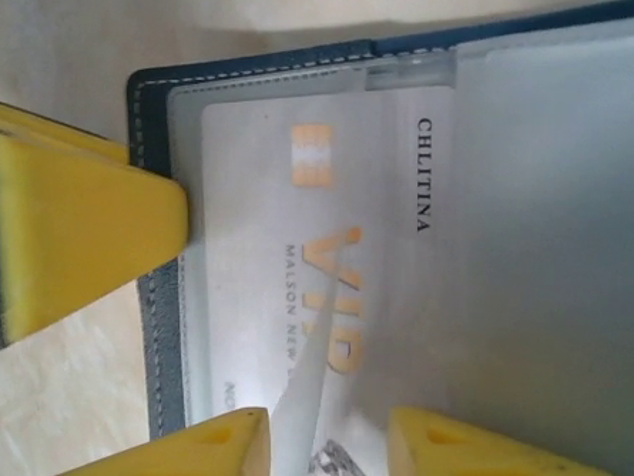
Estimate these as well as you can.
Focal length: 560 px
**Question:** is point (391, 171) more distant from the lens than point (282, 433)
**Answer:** Nope

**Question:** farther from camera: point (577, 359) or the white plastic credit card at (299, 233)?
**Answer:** The white plastic credit card at (299, 233).

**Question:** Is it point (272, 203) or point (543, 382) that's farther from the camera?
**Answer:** Point (272, 203), I'd say.

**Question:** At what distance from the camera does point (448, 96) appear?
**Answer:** It's 3.3 inches away.

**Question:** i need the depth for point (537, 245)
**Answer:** Depth: 3.1 inches.

